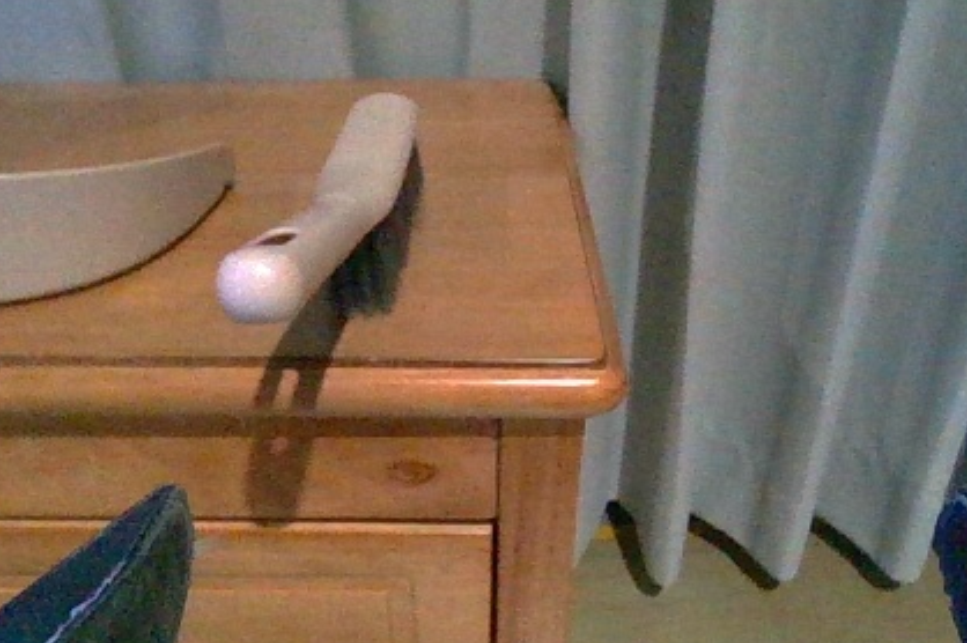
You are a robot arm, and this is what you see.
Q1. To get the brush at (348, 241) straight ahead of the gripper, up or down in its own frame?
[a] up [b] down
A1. [b] down

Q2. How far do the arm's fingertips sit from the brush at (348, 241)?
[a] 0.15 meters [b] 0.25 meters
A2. [b] 0.25 meters

